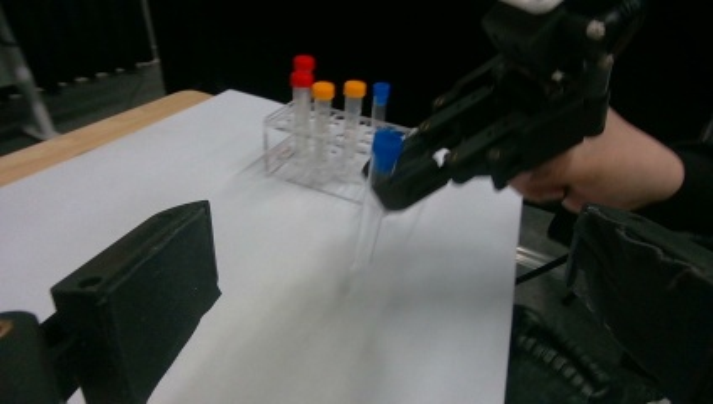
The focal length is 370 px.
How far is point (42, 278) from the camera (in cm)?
28.8
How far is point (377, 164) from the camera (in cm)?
20.0
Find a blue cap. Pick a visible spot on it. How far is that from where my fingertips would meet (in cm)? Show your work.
Where the fingertips would meet: pixel (389, 209), depth ≈ 11.2 cm
Blue cap: pixel (387, 145), depth ≈ 19.3 cm
Ahead = object depth - fingertip depth = 19.3 - 11.2 = 8.1 cm
Right of the fingertips ≈ 0.6 cm
Down from the fingertips ≈ -3.2 cm
Straight-line distance = √(ahead² + right² + down²) = √(8.1² + 0.6² + (-3.2)²) = 8.7 cm
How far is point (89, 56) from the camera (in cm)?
202.6
